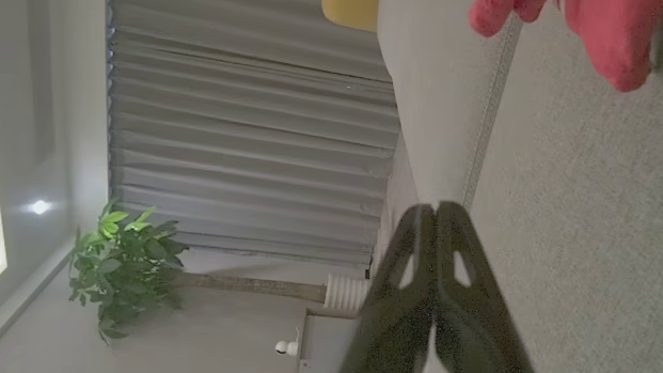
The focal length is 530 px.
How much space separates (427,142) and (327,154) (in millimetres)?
3290

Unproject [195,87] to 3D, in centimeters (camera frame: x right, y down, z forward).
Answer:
(-92.0, -69.1, 386.5)

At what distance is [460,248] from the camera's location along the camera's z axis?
8.9 centimetres

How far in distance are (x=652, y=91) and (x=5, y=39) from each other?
368.8cm

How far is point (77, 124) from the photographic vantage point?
398.5 centimetres

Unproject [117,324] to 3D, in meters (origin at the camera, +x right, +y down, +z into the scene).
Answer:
(-1.285, 0.844, 3.507)

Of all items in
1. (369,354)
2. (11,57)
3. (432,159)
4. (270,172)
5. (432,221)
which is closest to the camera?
(369,354)

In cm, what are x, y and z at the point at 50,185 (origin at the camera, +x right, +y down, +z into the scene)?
(-191.5, -1.0, 402.4)

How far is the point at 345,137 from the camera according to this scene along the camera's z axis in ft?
12.919

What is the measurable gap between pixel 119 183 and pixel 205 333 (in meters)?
1.431

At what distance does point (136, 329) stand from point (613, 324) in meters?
3.634

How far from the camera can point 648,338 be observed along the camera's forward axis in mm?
167

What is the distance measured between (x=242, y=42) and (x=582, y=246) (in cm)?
369.2

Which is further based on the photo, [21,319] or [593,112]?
[21,319]

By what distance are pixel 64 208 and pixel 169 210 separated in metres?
0.729

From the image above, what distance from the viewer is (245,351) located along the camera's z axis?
3363 millimetres

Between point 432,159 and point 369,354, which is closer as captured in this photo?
point 369,354

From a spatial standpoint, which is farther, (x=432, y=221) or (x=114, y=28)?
(x=114, y=28)

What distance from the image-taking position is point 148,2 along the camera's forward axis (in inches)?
143.25

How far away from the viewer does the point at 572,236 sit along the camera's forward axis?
0.225 m

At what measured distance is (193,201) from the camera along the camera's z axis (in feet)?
13.969

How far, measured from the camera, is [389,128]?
3.852m

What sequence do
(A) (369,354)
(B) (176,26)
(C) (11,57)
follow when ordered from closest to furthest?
(A) (369,354), (C) (11,57), (B) (176,26)
